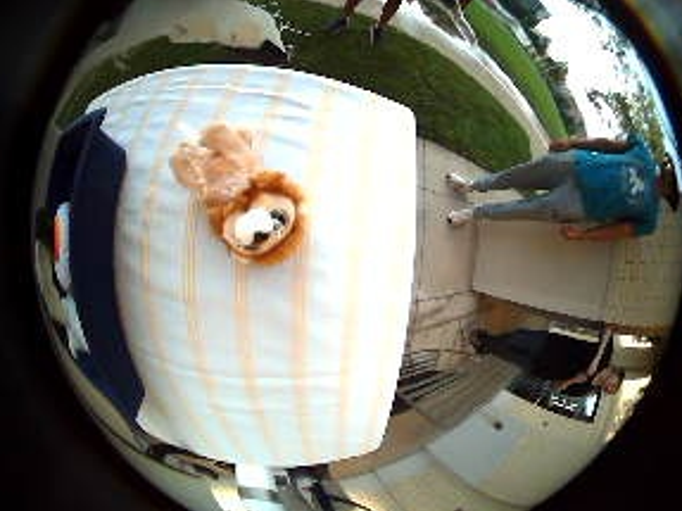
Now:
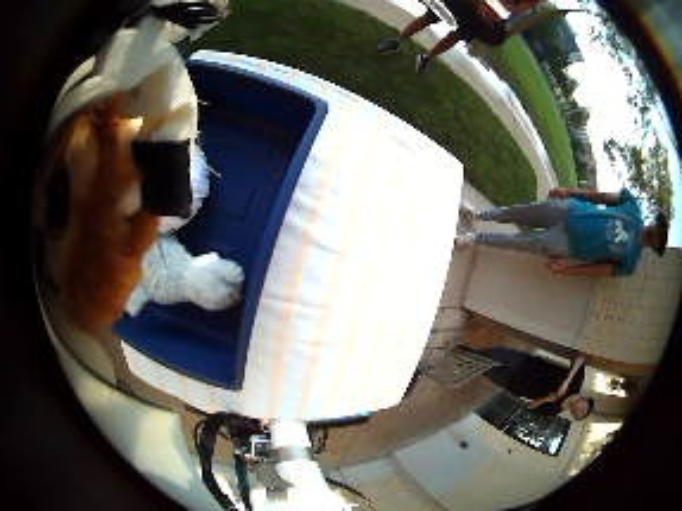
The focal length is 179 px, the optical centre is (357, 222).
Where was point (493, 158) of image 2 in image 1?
[477, 122]
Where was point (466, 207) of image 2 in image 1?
[456, 180]
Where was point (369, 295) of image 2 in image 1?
[257, 352]
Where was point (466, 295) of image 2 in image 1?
[474, 277]
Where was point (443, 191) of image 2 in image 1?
[373, 156]
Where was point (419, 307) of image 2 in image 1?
[362, 355]
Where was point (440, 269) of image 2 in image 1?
[393, 291]
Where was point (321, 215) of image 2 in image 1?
[156, 244]
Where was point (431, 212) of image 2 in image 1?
[350, 198]
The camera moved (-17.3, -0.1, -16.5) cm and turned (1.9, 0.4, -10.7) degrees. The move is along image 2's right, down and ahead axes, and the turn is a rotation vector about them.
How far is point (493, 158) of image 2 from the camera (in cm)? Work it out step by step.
Match in image 1: (477, 122)
Lens distortion: too large to triangulate
Depth ~ 181.1 cm
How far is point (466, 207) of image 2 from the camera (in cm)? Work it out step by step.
Match in image 1: (456, 180)
Lens distortion: too large to triangulate
Depth ~ 150.7 cm
